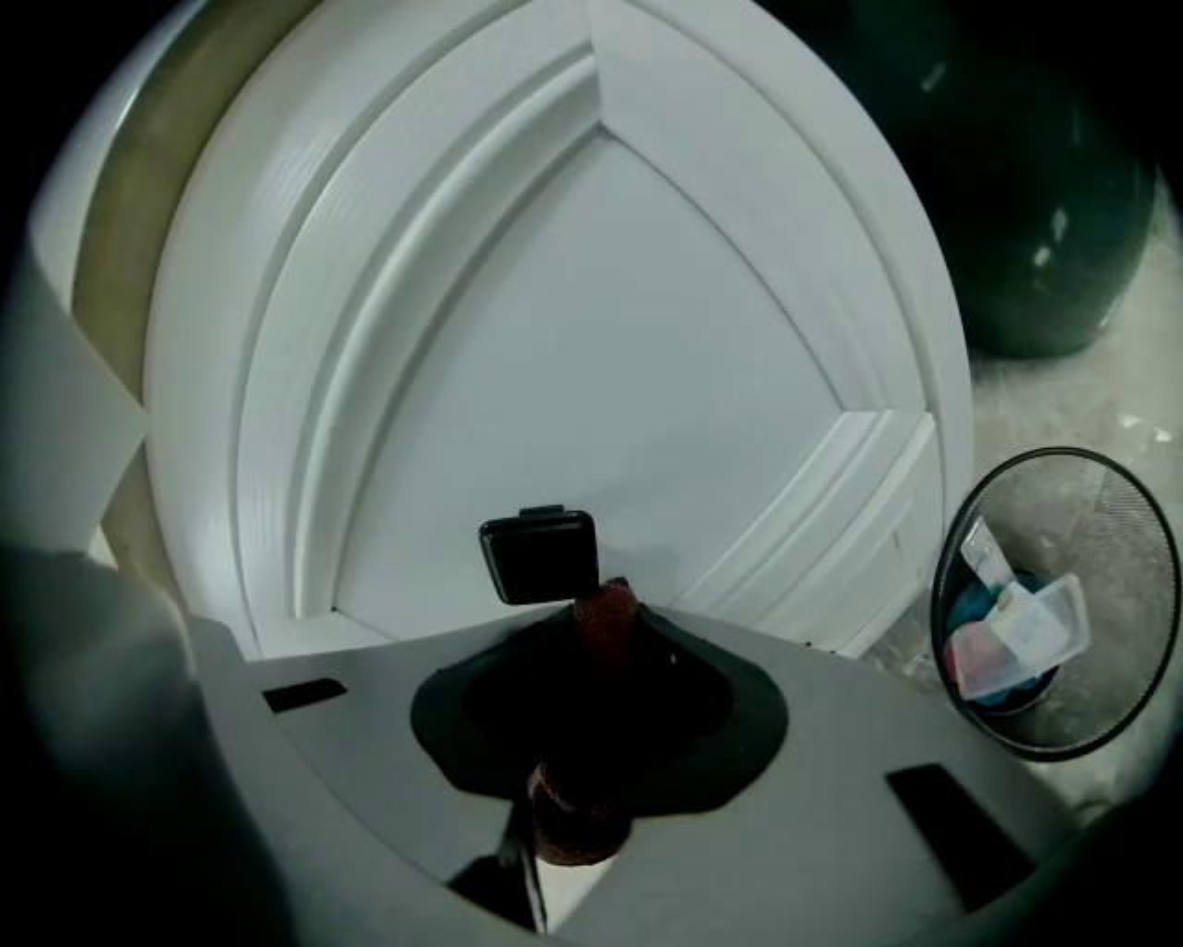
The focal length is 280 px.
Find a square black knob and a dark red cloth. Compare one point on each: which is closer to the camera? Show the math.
Square black knob: pixel (538, 555), depth ≈ 7.1 cm
Dark red cloth: pixel (605, 611), depth ≈ 9.3 cm
Depths: 7.1 < 9.3
Closer: square black knob
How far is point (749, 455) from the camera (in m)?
0.086
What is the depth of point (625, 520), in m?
0.090
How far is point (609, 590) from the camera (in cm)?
9.8
